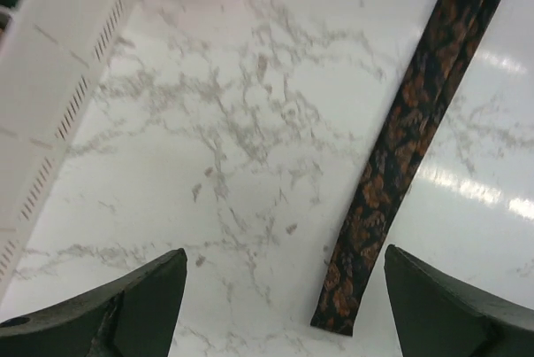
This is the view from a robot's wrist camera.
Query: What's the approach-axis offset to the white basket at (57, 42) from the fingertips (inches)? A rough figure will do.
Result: 8 in
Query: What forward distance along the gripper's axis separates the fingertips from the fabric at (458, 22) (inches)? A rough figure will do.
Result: 9 in
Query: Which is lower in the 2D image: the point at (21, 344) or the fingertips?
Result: The point at (21, 344)
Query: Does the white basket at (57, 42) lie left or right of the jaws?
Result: Left
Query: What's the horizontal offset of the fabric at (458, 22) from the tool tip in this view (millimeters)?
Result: 146 mm to the right
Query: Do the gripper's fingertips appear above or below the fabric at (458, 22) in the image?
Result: Below
